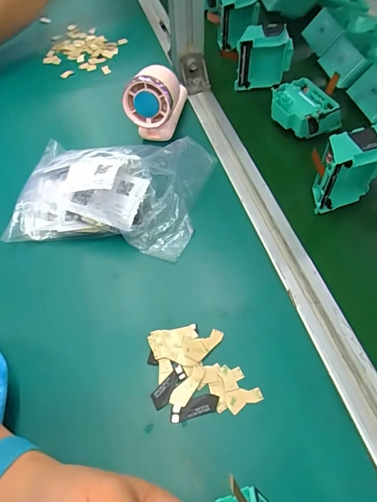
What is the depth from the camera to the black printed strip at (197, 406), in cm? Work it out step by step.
Opposite edges: (170, 415), (218, 399)
True size across the view ~ 4.1 cm
Size in the image = sqrt((218 - 170)**2 + (415 - 399)**2) = 51 px
Focal length ~ 390 px
Depth = focal length * true size / size in the image = 390 * 4.1 / 51 = 31.4 cm
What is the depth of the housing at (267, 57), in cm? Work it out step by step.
Opposite edges: (264, 24), (264, 88)
True size across the view ~ 9.3 cm
Size in the image = 88 - 24 = 64 px
Depth = focal length * true size / size in the image = 390 * 9.3 / 64 = 56.7 cm
